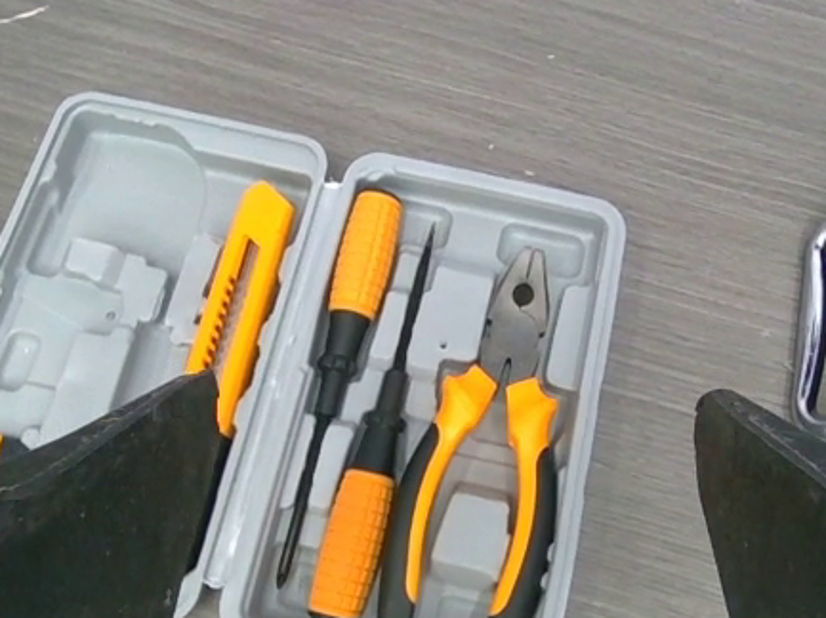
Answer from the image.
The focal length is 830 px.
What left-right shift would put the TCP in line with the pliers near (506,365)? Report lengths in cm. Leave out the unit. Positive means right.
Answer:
1.8
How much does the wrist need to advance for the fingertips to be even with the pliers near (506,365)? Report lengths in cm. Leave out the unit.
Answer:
11.0
